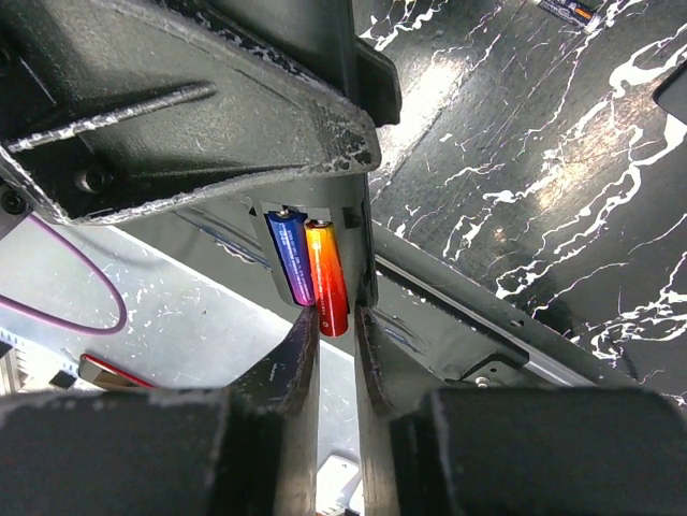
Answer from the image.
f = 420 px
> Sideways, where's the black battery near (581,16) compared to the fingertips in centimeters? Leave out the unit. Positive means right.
12.7
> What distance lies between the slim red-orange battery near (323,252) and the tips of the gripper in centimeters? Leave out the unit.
3.2
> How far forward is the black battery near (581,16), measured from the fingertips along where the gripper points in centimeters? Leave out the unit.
16.2
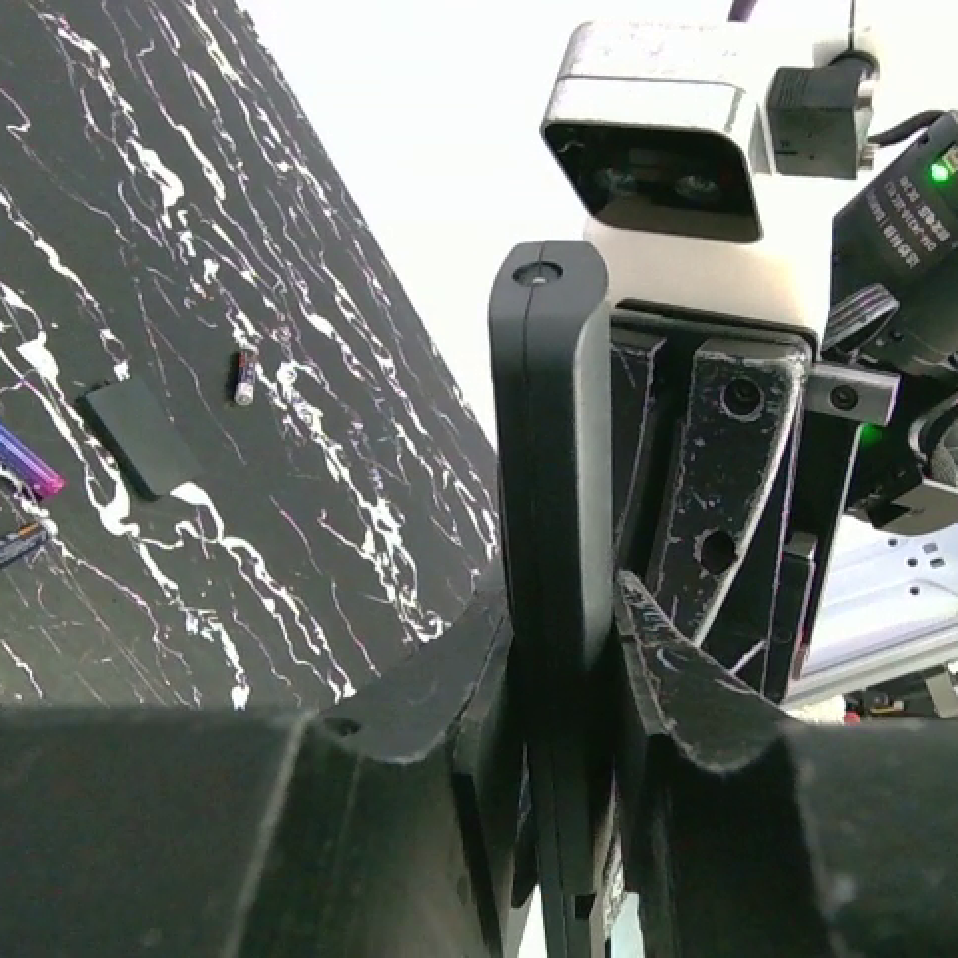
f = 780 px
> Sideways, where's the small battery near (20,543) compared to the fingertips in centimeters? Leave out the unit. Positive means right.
-20.7
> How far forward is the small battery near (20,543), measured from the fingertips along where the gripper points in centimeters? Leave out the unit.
8.7
